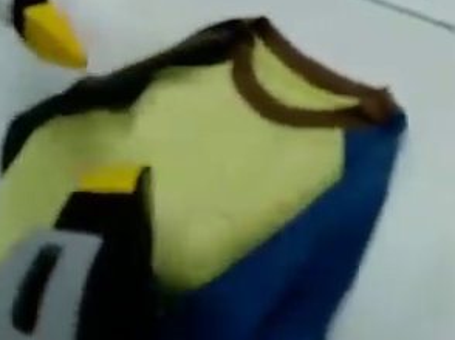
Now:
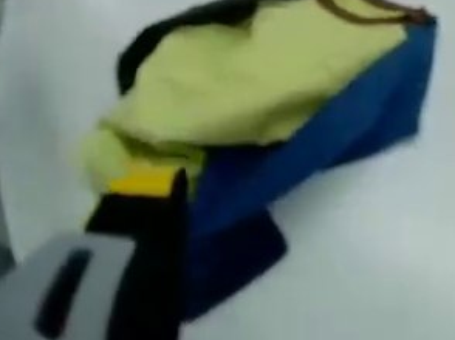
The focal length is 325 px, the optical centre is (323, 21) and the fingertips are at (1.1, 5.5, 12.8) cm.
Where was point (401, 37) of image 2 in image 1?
[339, 160]
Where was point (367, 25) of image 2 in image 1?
[294, 127]
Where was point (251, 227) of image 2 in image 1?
out of view
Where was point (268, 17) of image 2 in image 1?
[150, 107]
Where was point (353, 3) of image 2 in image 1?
[283, 79]
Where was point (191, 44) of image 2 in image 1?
[59, 145]
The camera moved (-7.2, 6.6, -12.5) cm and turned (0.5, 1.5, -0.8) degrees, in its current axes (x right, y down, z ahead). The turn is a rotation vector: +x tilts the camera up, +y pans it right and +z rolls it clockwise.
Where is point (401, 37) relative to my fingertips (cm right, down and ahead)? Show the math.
In image 1: (339, 160)
Lens distortion: noticeable, but triangulation still works here
With the camera's turn undone = (339, 160) rotated by (-0.5, -1.5, 0.8) degrees = (329, 163)
Shift in y = 163 − 37 = 126 px
Pixels from centre = 163 − 21 = 142 px
Depth = (focal length × move down − pixels from centre × move ahead) / shift = (325 × 6.6 − 142 × (-12.5)) / 126 = (2145 − (-1775)) / 126 = 3920 / 126 = 31.1 cm
Right of the camera ≈ 7.6 cm
Down from the camera ≈ 1.6 cm
Offset = (right, down, depth) − fingertips = (7.6, 1.6, 31.1) − (1.1, 5.5, 12.8) = (6.5, -3.9, 18.3) cm
Between the fingers? no
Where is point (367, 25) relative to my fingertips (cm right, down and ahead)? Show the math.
In image 1: (294, 127)
Lens distortion: small
With the camera's turn undone = (294, 127) rotated by (-0.5, -1.5, 0.8) degrees = (284, 130)
Shift in y = 130 − 25 = 105 px
Pixels from centre = 130 − 21 = 109 px
Depth = (focal length × move down − pixels from centre × move ahead) / shift = (325 × 6.6 − 109 × (-12.5)) / 105 = (2145 − (-1362.5)) / 105 = 3507.5 / 105 = 33.4 cm
Right of the camera = (x − centre x) × depth / focal length = (367 − 323) × 33.4 / 325 = 4.5 cm
Down from the camera = (y − centre y) × depth / focal length = (25 − 21) × 33.4 / 325 = 0.4 cm
Offset = (right, down, depth) − fingertips = (4.5, 0.4, 33.4) − (1.1, 5.5, 12.8) = (3.4, -5.1, 20.6) cm
Between the fingers? no
